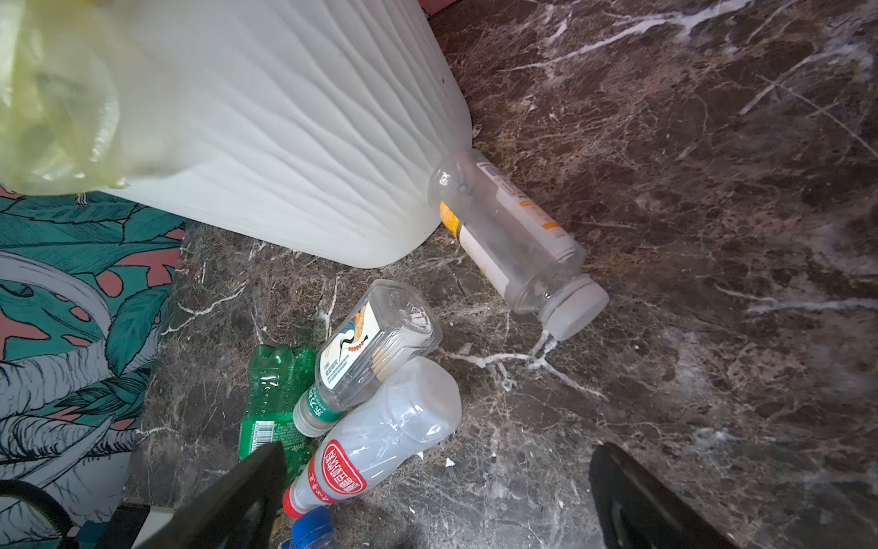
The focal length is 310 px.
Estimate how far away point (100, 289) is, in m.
0.564
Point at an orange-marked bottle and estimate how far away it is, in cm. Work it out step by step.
Position in the image: (513, 238)
Edges: (479, 268), (550, 217)
Size in pixels = √((550 − 479)² + (268 − 217)²) = 87 px
True size ≈ 5.4 cm
Depth = focal length × true size / size in pixels = 310 × 5.4 / 87 = 19.2 cm
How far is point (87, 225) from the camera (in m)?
0.558
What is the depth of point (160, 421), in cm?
51.0
